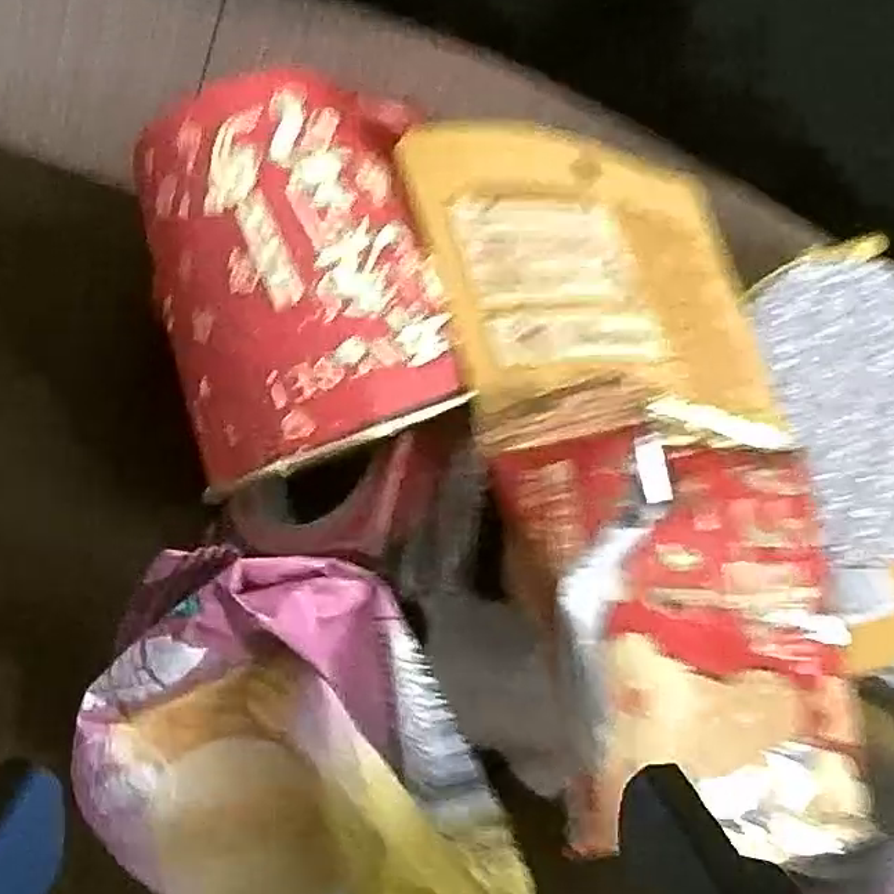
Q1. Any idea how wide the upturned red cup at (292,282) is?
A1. 2.3 inches

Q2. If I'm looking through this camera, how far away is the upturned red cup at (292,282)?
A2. 6.3 inches

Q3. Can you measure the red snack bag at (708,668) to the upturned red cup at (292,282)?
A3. 4.1 inches

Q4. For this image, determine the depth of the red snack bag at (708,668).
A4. 5.3 inches

